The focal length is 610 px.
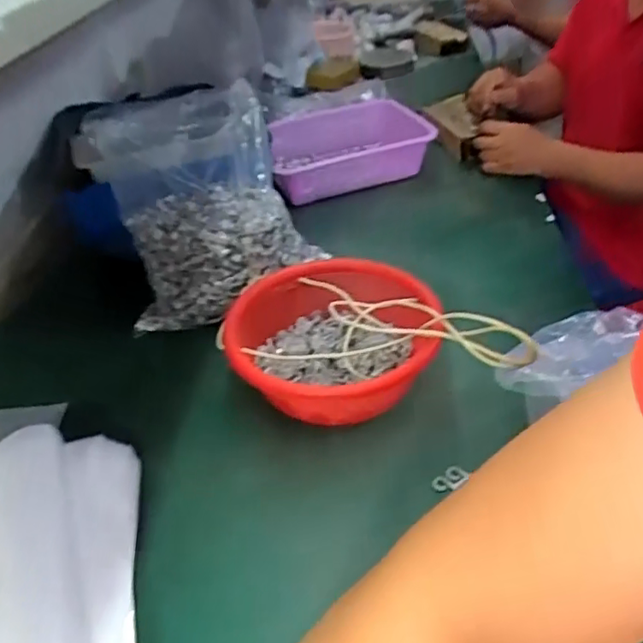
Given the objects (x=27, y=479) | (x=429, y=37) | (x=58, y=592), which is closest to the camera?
(x=58, y=592)

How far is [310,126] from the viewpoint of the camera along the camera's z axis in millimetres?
959

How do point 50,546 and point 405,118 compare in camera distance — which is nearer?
point 50,546

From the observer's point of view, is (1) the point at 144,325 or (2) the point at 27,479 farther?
(1) the point at 144,325

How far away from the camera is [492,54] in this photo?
1.544 metres

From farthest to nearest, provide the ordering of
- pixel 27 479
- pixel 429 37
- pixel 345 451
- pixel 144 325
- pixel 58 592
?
pixel 429 37 > pixel 144 325 > pixel 345 451 > pixel 27 479 > pixel 58 592

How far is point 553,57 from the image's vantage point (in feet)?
3.173

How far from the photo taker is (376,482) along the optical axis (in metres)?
0.579

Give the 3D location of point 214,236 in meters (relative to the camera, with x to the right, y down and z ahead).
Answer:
(-0.125, -0.099, 0.710)

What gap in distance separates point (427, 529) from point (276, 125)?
33.22 inches

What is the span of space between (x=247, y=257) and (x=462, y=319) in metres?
0.288

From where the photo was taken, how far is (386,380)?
0.565 meters

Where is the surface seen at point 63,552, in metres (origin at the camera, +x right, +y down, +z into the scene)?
(-0.216, 0.193, 0.509)

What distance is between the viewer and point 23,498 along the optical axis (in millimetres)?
530

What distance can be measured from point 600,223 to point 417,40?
485mm

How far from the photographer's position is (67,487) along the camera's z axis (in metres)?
0.558

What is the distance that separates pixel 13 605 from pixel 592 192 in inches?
33.15

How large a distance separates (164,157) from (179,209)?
7.4 cm

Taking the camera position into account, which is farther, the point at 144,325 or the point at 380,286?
the point at 144,325

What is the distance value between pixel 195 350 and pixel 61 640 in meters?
0.436

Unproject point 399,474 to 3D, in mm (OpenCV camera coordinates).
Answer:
(74, 146, 579)

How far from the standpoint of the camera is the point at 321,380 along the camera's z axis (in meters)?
0.638

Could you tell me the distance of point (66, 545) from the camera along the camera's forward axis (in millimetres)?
514
